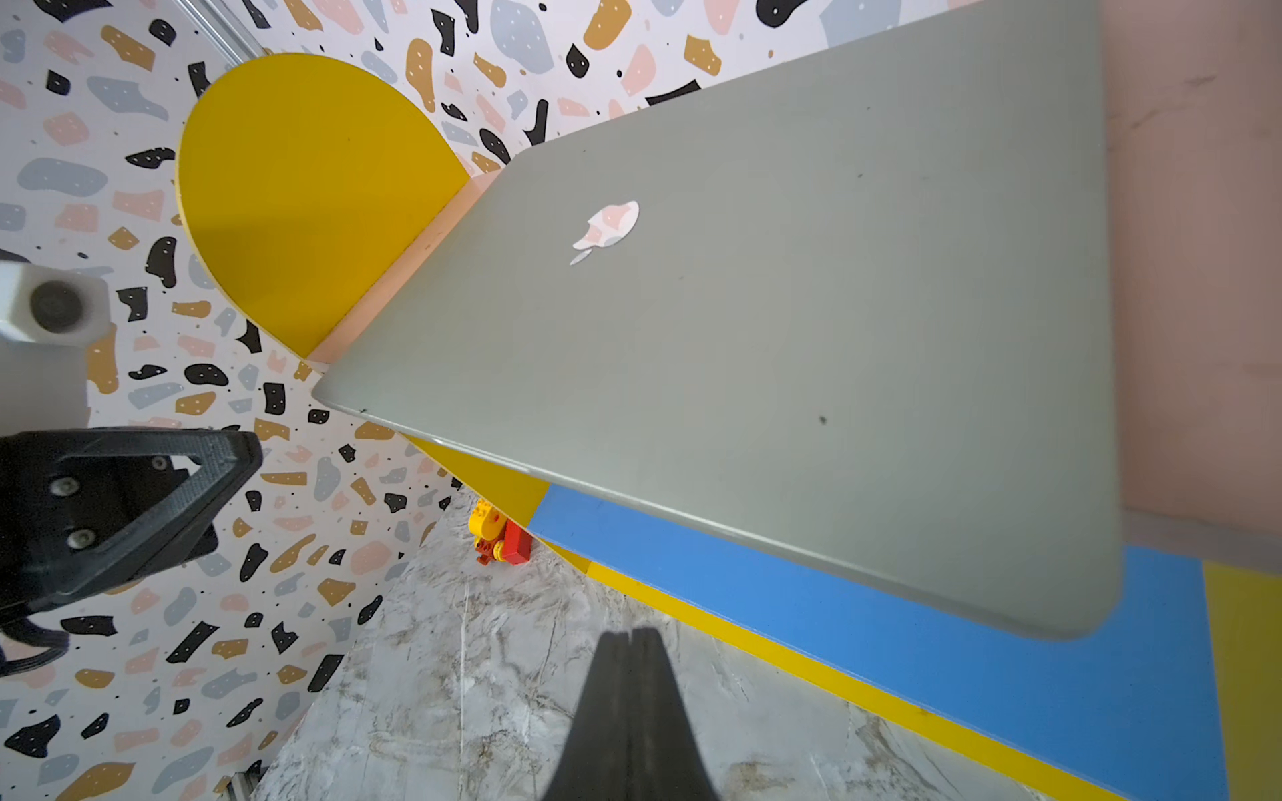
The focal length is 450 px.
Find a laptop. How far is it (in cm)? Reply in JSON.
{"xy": [758, 312], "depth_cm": 12.5}
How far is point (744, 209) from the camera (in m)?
0.157
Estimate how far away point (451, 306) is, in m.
0.223
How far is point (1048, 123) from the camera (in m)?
0.120
